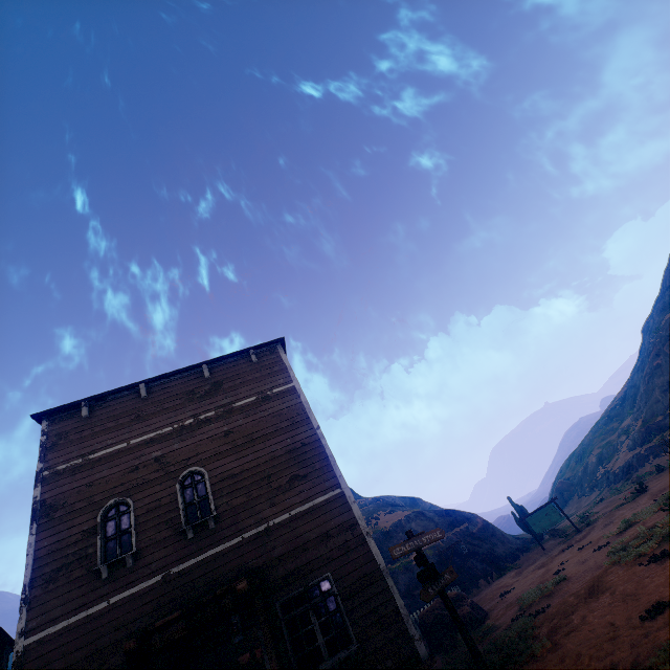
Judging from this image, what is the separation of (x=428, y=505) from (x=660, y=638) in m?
49.2

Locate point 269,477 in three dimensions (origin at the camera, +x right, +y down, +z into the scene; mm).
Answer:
(-1932, 4219, 9891)

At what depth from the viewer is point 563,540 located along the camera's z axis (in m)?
21.7

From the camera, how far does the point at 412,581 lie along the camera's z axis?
2270cm

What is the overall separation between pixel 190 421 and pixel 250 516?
12.3 ft

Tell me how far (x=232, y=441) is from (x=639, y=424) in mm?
44210

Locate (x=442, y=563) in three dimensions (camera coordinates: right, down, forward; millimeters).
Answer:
(7577, 16153, 23656)

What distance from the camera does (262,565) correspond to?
27.6 ft

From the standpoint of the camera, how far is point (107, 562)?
8.21m

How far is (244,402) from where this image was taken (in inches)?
455

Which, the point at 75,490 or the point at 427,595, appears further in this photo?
the point at 75,490

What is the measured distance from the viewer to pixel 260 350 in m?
13.1

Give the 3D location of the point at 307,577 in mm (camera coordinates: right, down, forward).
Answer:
(-687, 6002, 8297)

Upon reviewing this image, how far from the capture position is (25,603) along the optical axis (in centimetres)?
776

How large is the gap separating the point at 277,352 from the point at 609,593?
11.9 metres

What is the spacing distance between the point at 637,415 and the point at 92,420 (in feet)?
173

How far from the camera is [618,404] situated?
52.4m

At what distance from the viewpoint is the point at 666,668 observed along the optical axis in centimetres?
463

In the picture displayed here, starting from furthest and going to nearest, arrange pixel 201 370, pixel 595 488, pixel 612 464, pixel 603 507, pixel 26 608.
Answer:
pixel 595 488, pixel 612 464, pixel 603 507, pixel 201 370, pixel 26 608

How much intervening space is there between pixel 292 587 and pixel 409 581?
1906 cm

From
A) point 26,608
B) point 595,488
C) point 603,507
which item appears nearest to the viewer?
point 26,608

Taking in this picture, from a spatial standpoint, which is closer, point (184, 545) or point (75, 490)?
point (184, 545)

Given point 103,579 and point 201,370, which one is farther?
point 201,370
